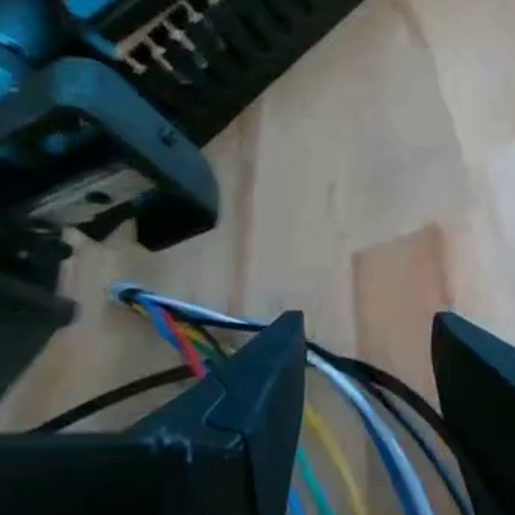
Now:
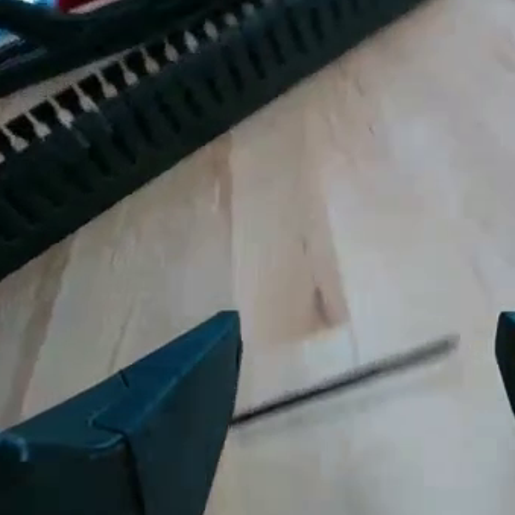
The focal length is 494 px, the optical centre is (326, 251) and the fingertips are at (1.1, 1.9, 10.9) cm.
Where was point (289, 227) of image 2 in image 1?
[505, 34]
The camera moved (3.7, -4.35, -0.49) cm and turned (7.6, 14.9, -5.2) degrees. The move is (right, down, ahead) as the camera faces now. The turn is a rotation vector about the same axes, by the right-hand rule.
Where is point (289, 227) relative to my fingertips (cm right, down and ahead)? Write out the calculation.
Match in image 1: (505, 34)
Lens distortion: small
Corrected for the turn = (505, 34) rotated by (-7.6, -14.9, 5.2) degrees = (379, 128)
Disparity in y = 128 - 227 = -99 px
Pixels from centre = 128 - 251 = -123 px
Depth = (focal length · move down - pixels from centre · move ahead) / disparity = (494 · (-4.35) - (-123) · (-0.49)) / (-99) = (-2148.9 - 60.27) / (-99) = -2209.17 / (-99) = 22.3 cm
Right of the camera = (x - centre x) · depth / focal length = (289 - 326) · 22.3 / 494 = -1.7 cm
Down from the camera = (y - centre y) · depth / focal length = (227 - 251) · 22.3 / 494 = -1.1 cm
Offset = (right, down, depth) - fingertips = (-1.7, -1.1, 22.3) - (1.1, 1.9, 10.9) = (-2.8, -3.0, 11.4) cm
Would closing now pinch that exact spot? no
